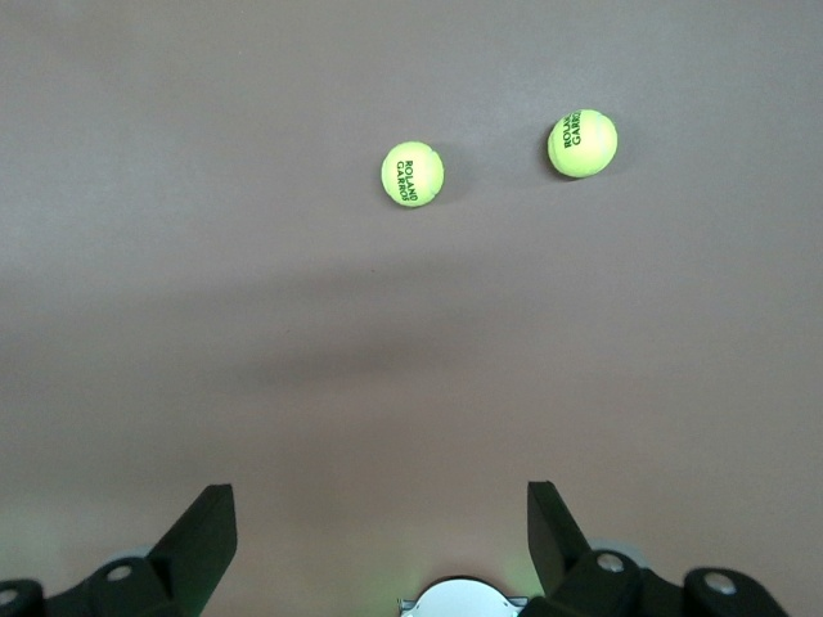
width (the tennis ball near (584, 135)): 7 centimetres
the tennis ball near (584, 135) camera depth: 49 centimetres
